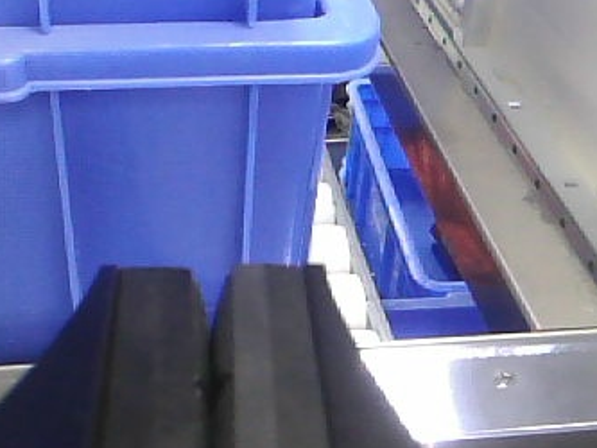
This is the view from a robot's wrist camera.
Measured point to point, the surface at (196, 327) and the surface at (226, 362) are 0.3 inches apart.
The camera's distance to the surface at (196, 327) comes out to 4.0 inches.
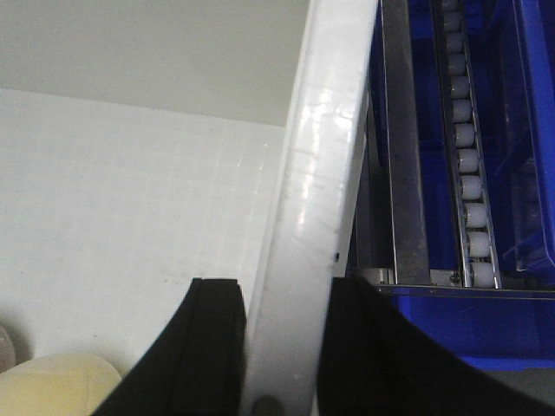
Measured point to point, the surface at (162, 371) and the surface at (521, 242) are 16.2 inches apart.
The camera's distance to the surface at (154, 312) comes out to 13.2 inches.
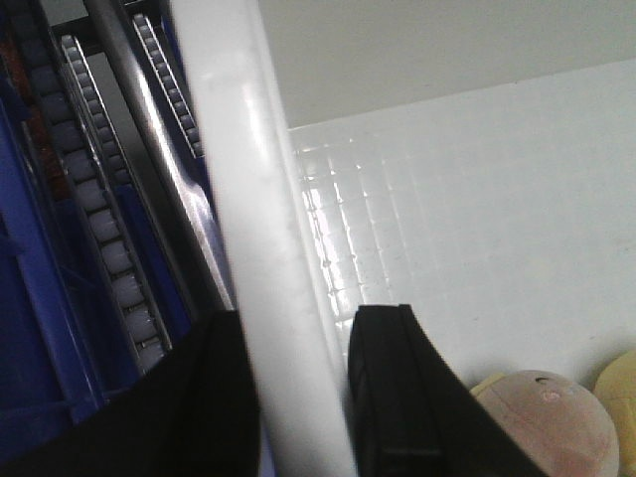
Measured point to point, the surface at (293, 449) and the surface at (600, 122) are 13.6 inches apart.
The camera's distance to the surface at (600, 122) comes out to 13.3 inches.
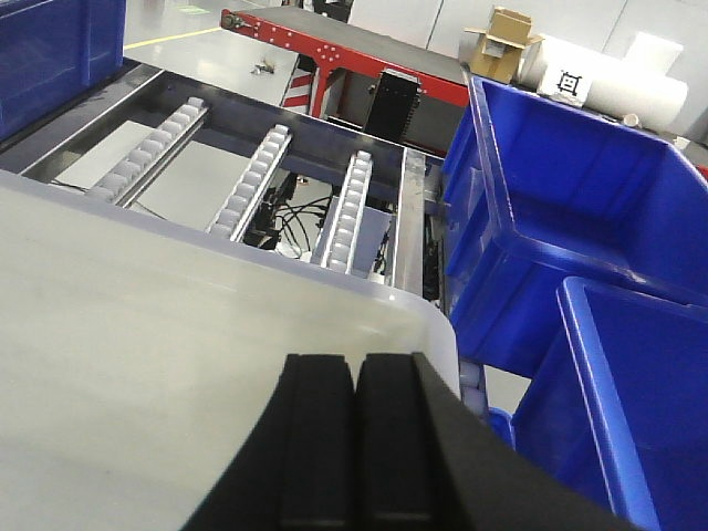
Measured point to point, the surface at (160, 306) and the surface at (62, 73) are 23.9 inches apart.
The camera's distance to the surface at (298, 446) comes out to 3.4 inches.
